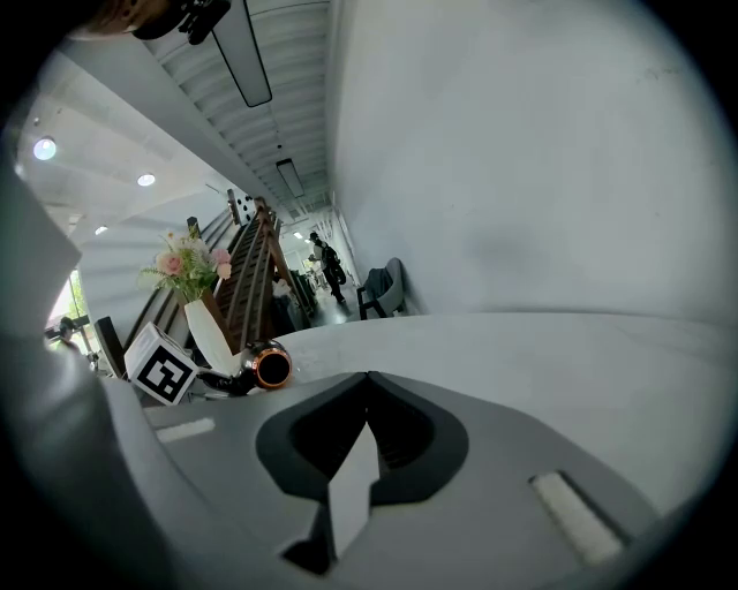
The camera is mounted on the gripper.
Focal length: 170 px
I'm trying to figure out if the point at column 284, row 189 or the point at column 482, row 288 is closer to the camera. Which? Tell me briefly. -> The point at column 482, row 288 is nearer.
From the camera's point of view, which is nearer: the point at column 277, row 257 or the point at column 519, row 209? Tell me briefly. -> The point at column 519, row 209 is the nearer one.
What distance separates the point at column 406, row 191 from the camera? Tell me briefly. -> The point at column 406, row 191 sits about 73.1 cm away.
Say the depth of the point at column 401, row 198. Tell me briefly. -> About 79.6 cm from the camera.
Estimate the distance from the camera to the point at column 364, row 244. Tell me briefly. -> About 203.0 cm from the camera.
